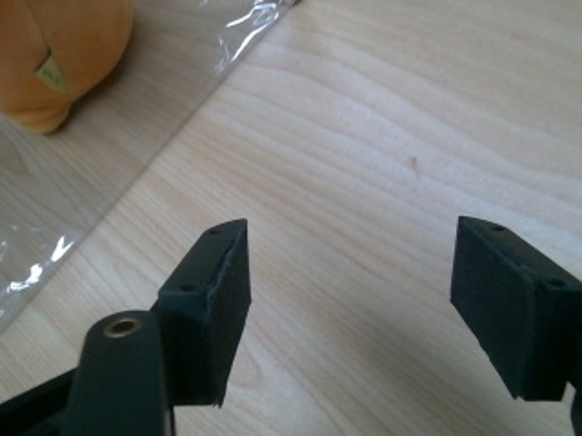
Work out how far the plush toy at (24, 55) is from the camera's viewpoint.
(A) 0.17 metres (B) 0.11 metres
(A) 0.17 metres

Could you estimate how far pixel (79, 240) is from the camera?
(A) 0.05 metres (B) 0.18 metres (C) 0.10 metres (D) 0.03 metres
(B) 0.18 metres

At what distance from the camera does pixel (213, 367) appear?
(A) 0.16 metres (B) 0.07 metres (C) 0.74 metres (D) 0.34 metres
(B) 0.07 metres

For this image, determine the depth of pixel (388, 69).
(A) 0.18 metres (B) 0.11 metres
(A) 0.18 metres

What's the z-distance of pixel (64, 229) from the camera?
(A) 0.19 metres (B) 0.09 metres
(A) 0.19 metres

